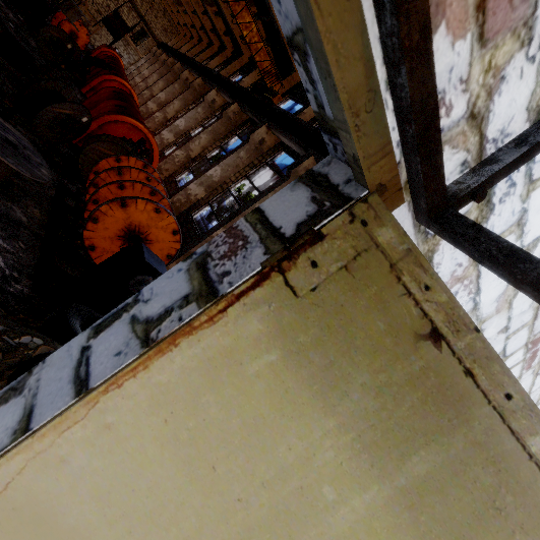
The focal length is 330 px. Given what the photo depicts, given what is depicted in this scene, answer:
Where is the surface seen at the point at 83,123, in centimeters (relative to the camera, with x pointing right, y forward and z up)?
(-536, 997, 422)

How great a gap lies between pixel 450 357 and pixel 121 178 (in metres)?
8.77

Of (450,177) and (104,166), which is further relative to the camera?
(104,166)

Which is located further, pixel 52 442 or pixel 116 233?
pixel 116 233

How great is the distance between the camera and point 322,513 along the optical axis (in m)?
0.92

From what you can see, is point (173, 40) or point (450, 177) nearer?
point (450, 177)

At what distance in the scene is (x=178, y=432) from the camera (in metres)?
0.99

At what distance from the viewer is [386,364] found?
93 centimetres

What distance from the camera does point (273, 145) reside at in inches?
597

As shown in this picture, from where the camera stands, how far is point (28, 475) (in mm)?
1031

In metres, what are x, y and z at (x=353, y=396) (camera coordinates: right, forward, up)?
(0.25, 0.94, -0.38)

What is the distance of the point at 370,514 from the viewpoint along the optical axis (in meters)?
0.90

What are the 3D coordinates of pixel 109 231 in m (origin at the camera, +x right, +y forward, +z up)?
(-3.32, 7.04, 0.79)

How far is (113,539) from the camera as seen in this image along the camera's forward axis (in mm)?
983

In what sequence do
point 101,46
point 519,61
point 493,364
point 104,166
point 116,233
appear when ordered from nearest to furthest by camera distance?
1. point 493,364
2. point 519,61
3. point 116,233
4. point 104,166
5. point 101,46

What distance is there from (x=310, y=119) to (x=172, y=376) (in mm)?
15945

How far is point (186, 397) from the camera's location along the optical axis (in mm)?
995

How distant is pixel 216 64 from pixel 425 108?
3263 cm

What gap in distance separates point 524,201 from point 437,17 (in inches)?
38.7

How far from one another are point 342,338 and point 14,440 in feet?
3.67

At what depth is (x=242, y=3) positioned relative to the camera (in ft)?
48.3

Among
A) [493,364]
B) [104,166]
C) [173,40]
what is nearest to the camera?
[493,364]

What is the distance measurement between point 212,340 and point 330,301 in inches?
14.9
